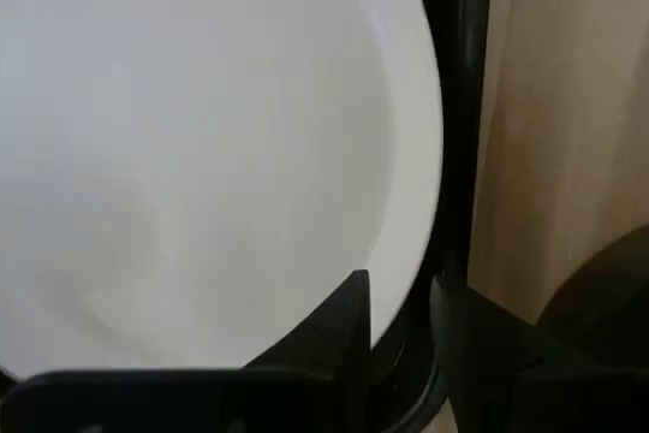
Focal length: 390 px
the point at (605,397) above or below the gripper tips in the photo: below
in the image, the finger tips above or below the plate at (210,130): below
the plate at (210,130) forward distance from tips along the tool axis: 10 centimetres
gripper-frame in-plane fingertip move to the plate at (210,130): 9 centimetres left; 3 centimetres up
